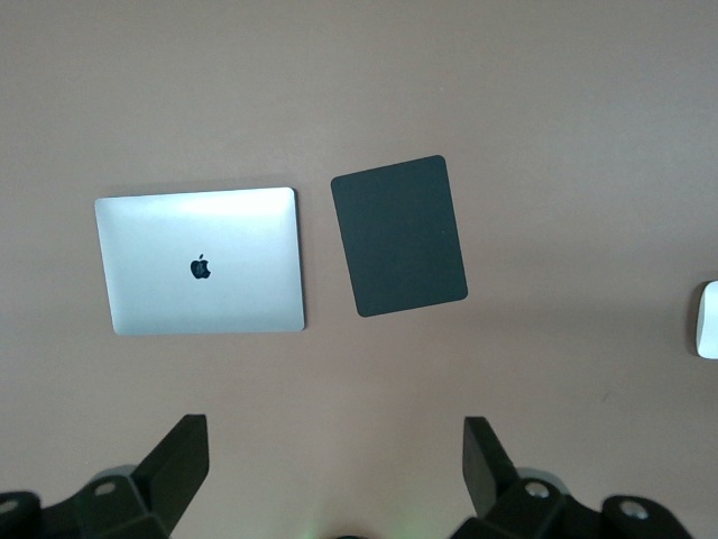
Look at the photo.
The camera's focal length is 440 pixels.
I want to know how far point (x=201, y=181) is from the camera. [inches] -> 25.0in
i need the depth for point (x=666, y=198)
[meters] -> 0.591m
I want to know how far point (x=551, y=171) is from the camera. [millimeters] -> 597mm
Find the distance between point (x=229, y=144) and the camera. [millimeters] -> 624mm
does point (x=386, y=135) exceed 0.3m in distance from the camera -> yes
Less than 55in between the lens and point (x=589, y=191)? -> yes
